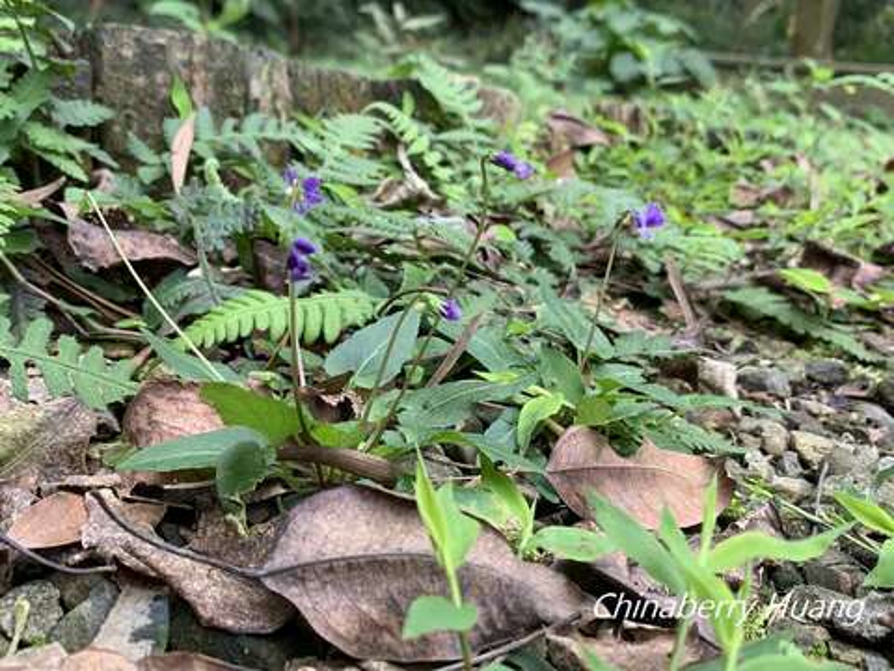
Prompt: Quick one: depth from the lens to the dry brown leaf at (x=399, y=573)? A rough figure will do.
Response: 491 mm

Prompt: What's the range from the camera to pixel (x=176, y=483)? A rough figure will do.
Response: 541 mm

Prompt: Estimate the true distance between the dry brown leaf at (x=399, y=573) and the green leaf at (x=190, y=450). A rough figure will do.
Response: 87 mm

